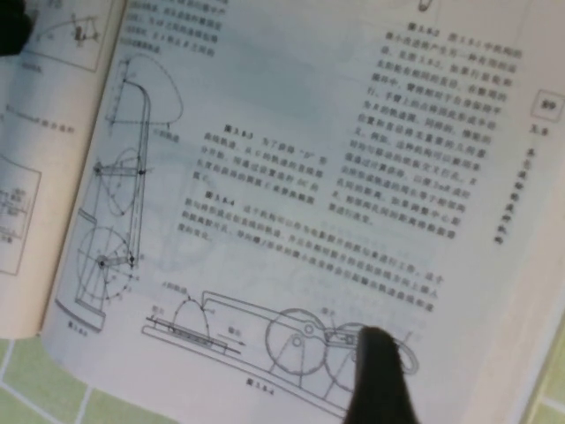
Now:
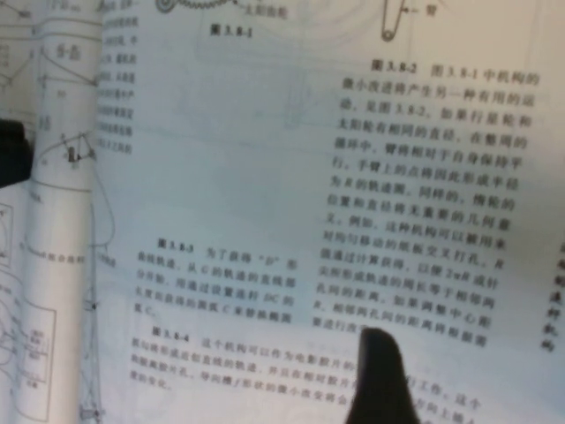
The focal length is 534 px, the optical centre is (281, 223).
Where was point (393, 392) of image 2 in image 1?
on the gripper
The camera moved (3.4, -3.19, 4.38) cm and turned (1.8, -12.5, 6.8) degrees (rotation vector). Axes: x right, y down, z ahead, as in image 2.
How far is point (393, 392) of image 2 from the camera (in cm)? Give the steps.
Same point in image 1: it moves with the camera, so can't triangulate
Depth by eye ≈ 8.8 cm
